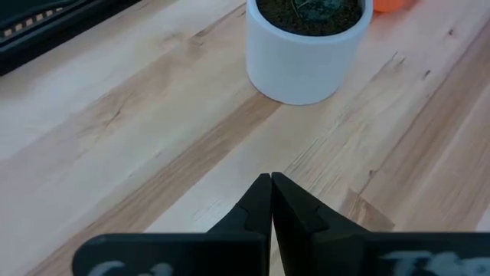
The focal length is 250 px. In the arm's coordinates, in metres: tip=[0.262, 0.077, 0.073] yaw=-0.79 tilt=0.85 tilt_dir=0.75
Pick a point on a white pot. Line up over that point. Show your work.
White pot: pixel (298, 64)
Spot straight below the gripper: (258, 221)
Gap right in the image: about 0.030 m
Gap up in the image: about 0.105 m
Image right, in the arm's axes = (cos(yaw), sin(yaw)) = (cos(-0.79), sin(-0.79)) = (0.704, -0.710)
Image up, in the arm's axes = (-sin(yaw), cos(yaw)) = (0.710, 0.704)
Move = gap right * image right + gap up * image up = 0.030 * (0.704, -0.710) + 0.105 * (0.710, 0.704) = (0.096, 0.053) m
Goal = tip + move = (0.262, 0.077) + (0.096, 0.053) = (0.358, 0.130) m
Distance to move = sqrt(0.096^2 + 0.053^2) = 0.110 m
Lined up already (within 0.02 m)? 0.110 >= 0.02, so no
